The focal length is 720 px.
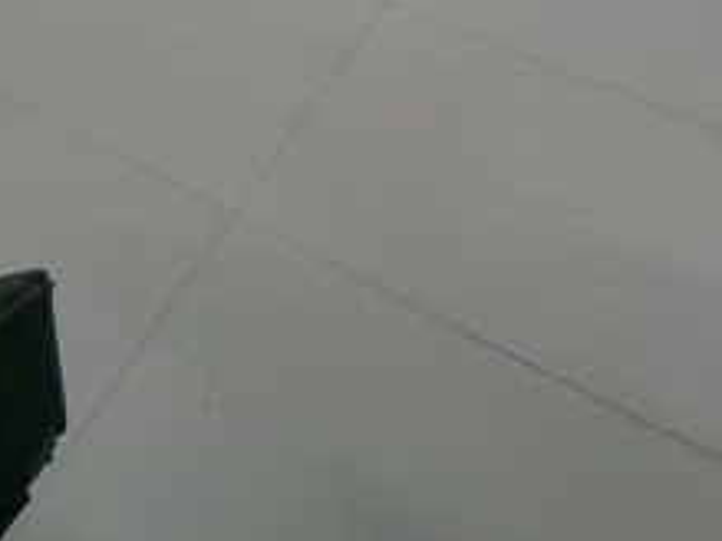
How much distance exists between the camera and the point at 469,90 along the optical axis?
0.740 feet

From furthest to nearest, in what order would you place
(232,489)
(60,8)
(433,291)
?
(60,8) → (433,291) → (232,489)

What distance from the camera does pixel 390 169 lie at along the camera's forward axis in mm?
215

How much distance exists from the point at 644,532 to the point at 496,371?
2.00 inches

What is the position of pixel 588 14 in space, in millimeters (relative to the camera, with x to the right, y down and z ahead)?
(75, -84, 236)

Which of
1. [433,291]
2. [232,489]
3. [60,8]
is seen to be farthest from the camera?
[60,8]

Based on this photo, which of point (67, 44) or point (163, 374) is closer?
point (163, 374)

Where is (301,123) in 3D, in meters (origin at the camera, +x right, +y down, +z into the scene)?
(-0.019, -0.046, 0.223)

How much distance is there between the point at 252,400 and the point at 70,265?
2.69 inches

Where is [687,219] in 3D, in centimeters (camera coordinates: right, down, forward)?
(9.2, -1.5, 20.5)

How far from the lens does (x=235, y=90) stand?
0.229 meters

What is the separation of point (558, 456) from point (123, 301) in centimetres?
12.3

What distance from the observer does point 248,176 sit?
0.216m

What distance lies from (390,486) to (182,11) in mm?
171

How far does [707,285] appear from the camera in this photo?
0.646ft

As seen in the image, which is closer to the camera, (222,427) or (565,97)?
(222,427)

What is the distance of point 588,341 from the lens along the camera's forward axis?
19.1cm

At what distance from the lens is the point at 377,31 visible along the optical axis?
0.777 feet

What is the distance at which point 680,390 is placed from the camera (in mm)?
185

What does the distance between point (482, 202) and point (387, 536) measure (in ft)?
0.313

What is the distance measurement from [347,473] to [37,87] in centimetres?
16.1

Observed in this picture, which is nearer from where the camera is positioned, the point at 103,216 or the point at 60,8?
the point at 103,216

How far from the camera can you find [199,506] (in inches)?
6.97
